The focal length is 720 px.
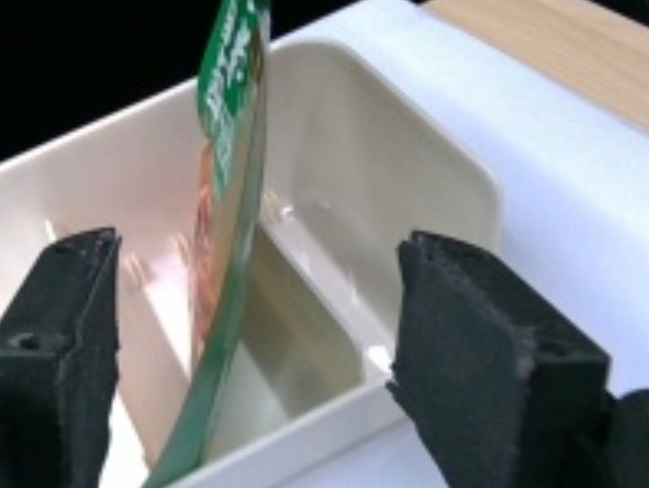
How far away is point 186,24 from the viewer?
1.078m

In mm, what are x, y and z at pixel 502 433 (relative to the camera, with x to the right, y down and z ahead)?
(18, 20, 80)

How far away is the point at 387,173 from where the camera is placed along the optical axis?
0.317 meters

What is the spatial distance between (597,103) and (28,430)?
43.4 centimetres

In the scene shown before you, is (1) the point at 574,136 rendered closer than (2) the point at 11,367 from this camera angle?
No

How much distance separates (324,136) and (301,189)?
36mm

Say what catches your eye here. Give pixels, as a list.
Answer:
- pouch (228, 183)

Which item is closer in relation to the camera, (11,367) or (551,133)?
(11,367)

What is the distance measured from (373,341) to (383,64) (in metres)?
0.208

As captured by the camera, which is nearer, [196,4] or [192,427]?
[192,427]

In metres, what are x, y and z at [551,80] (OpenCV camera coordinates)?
(0.125, -0.092, 0.432)

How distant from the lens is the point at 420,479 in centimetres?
27.5

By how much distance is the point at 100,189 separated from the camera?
0.304 meters

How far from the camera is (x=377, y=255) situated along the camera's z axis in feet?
1.121

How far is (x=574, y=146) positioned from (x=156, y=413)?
0.249 meters

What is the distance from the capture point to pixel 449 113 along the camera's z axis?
41.8 centimetres

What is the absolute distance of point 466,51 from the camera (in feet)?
1.501

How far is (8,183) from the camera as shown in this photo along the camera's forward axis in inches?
10.98
